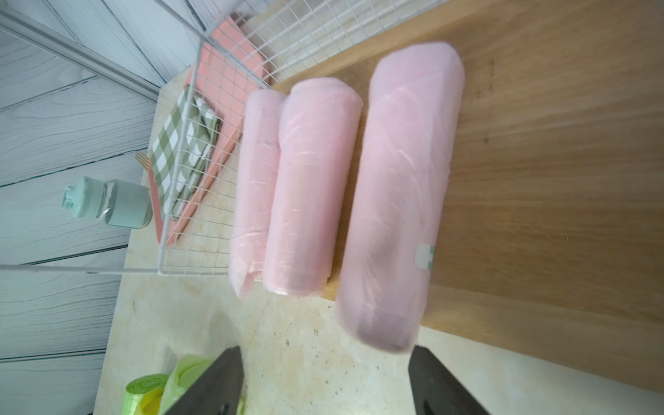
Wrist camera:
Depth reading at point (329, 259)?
0.148 meters
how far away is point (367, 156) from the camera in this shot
0.117 meters
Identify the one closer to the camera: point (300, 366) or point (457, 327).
point (457, 327)
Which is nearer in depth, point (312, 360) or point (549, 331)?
point (549, 331)
